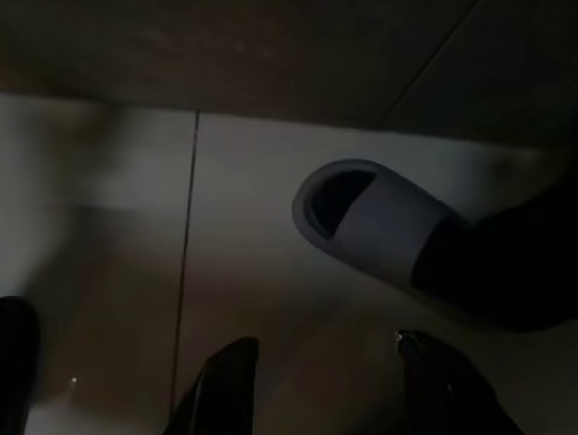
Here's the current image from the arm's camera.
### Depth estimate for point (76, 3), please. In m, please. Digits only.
0.42

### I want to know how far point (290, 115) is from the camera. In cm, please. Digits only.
63

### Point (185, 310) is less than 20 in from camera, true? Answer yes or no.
No

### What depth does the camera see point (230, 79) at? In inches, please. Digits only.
21

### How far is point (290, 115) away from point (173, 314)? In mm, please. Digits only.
242

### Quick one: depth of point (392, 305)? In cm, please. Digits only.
66

